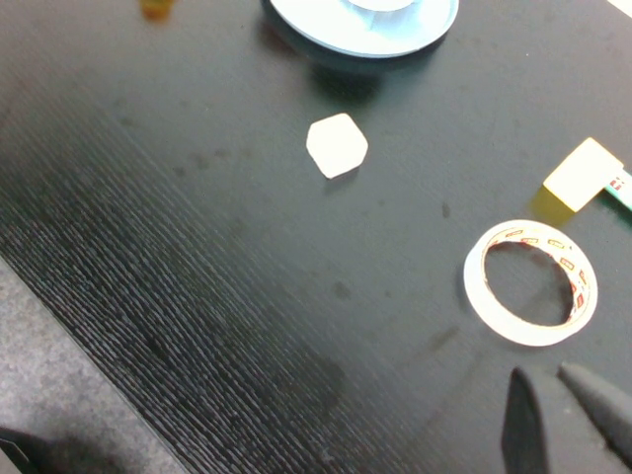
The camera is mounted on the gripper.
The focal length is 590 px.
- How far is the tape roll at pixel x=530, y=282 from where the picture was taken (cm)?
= 44.9
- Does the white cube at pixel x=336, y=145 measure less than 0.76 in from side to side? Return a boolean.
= false
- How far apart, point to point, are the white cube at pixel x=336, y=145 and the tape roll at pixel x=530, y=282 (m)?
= 0.179
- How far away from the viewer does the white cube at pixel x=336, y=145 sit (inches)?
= 17.9
